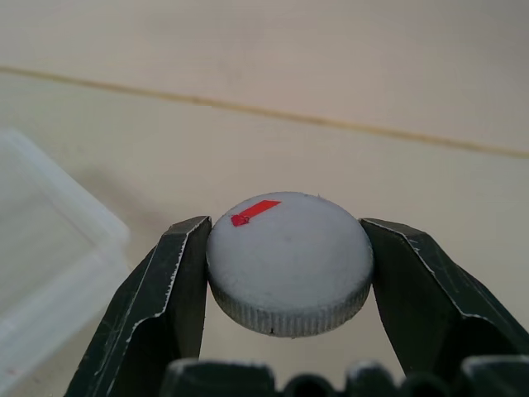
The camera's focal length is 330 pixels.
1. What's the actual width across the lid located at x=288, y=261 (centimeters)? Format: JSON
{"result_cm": 4.3}
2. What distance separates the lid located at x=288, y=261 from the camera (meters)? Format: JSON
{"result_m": 0.083}
